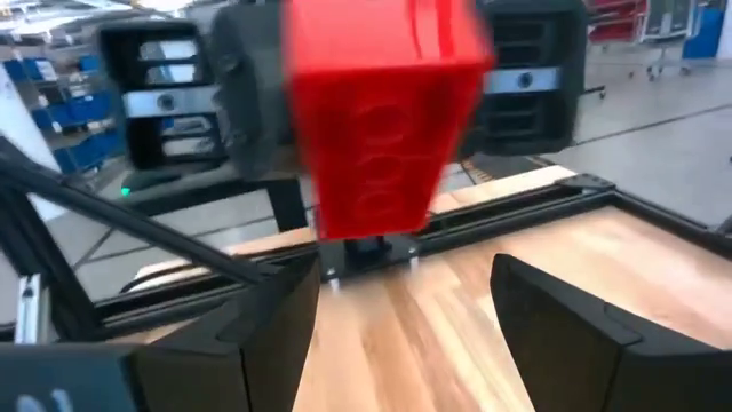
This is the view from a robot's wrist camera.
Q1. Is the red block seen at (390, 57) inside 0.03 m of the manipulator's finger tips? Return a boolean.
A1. False

